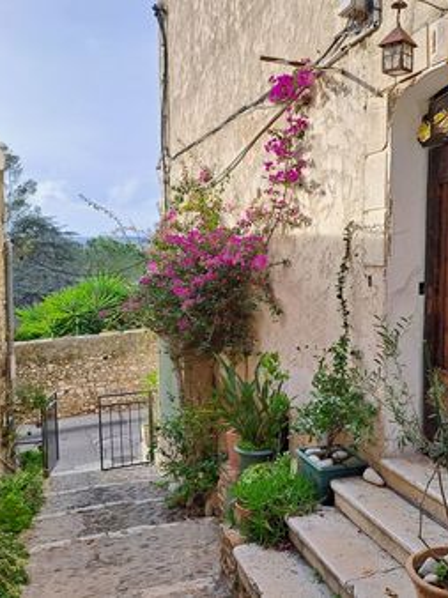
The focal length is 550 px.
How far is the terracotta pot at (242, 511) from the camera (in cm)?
357.8
